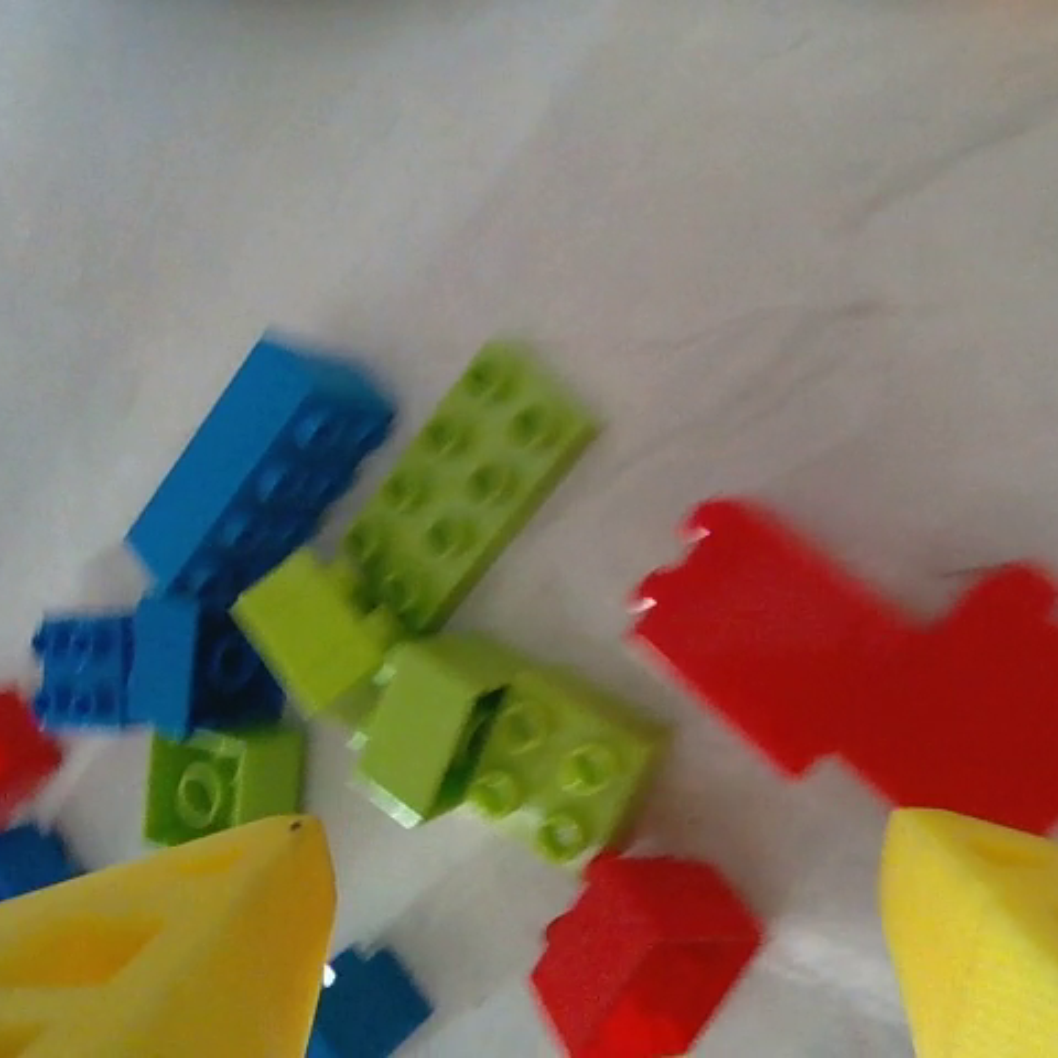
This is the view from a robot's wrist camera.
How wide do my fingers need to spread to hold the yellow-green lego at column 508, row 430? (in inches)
About 1.3 inches, judging by the image.
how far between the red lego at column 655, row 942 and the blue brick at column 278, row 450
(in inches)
I'd say 5.0 inches.
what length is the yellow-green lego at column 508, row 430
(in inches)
Best guess, 2.6 inches.
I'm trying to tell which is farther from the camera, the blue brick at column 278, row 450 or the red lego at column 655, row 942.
the blue brick
